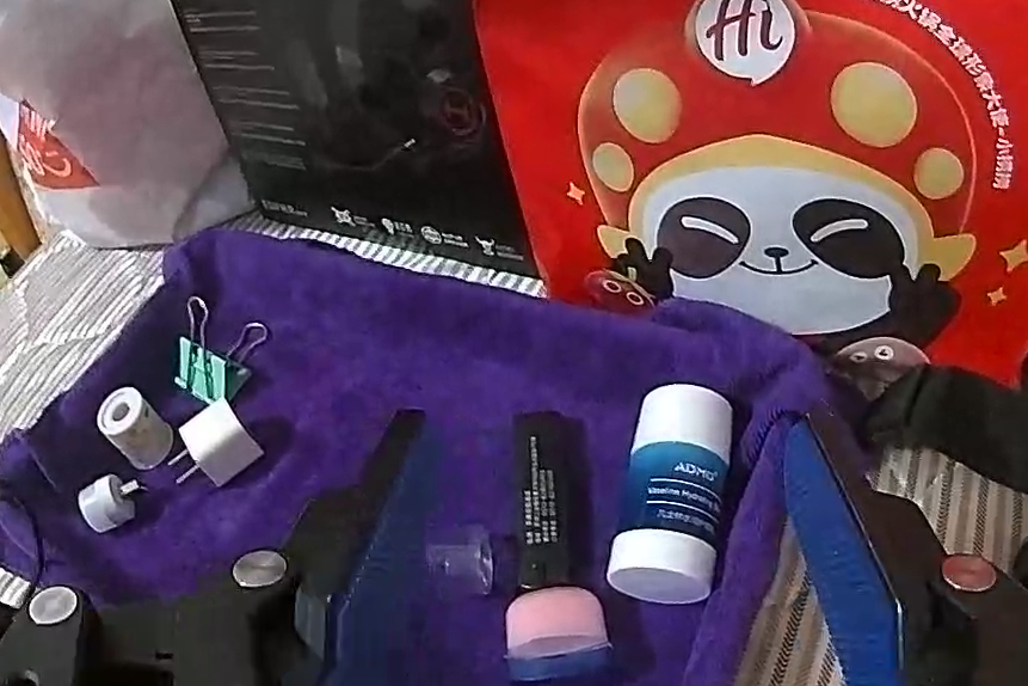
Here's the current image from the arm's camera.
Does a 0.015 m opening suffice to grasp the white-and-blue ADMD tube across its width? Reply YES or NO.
NO
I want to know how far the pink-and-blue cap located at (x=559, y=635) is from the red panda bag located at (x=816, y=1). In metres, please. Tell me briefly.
About 0.217 m.
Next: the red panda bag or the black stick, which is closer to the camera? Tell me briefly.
Should be the red panda bag.
